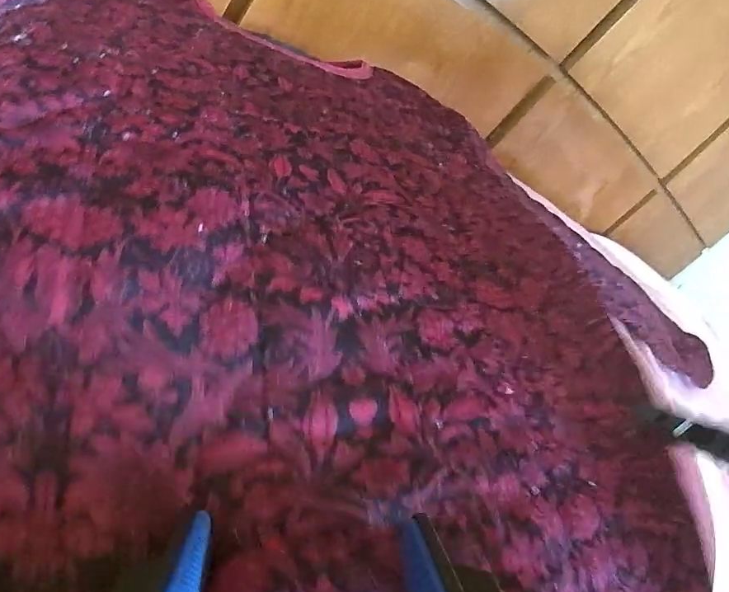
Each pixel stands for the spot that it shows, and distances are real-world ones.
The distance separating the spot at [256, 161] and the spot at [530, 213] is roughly 25.2 centimetres.
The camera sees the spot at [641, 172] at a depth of 81.1 centimetres.
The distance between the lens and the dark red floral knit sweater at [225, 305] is 14.1 centimetres.
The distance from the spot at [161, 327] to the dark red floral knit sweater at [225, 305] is 2.3 centimetres.
